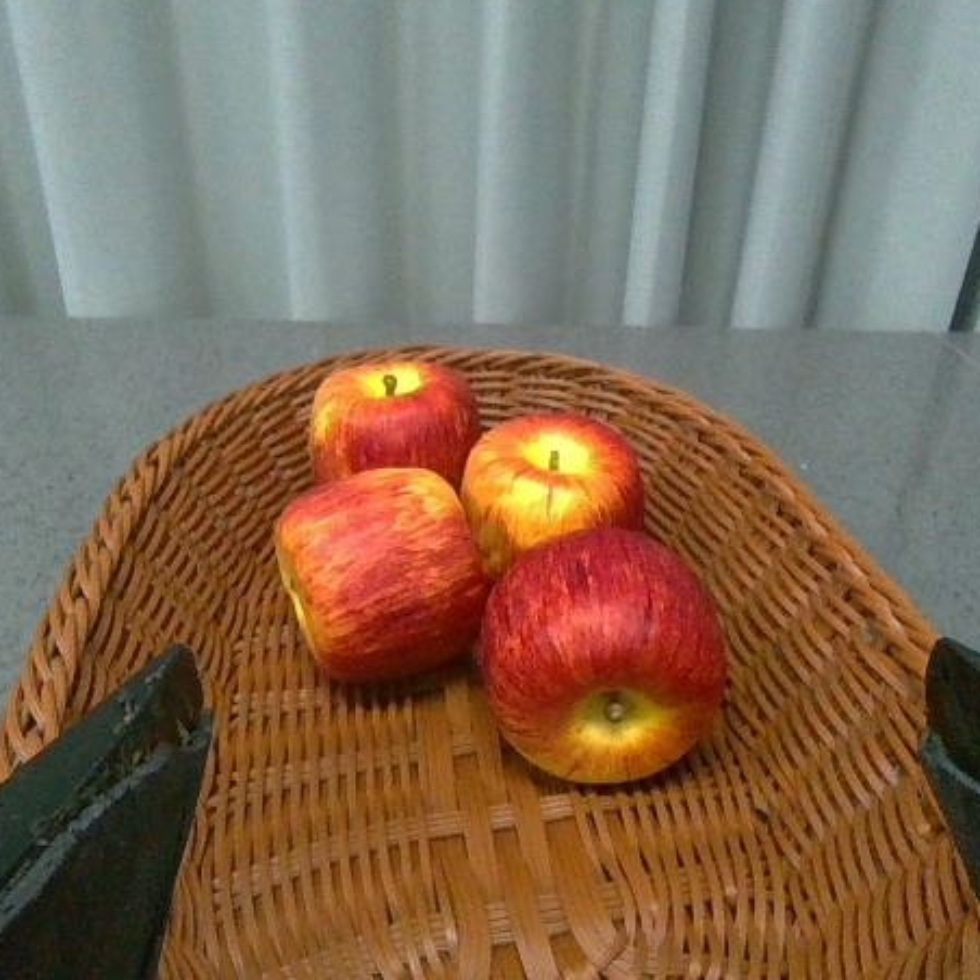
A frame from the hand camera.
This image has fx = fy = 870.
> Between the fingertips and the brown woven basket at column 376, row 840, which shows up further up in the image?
the fingertips
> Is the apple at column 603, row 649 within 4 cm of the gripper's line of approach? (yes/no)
no
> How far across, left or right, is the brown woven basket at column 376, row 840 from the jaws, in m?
left 0.035 m
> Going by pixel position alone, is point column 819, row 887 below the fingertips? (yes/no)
yes
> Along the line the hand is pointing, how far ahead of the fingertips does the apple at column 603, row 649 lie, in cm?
9.2 cm
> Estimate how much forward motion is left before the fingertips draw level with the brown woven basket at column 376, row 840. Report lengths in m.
0.080 m
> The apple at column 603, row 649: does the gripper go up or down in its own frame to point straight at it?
down
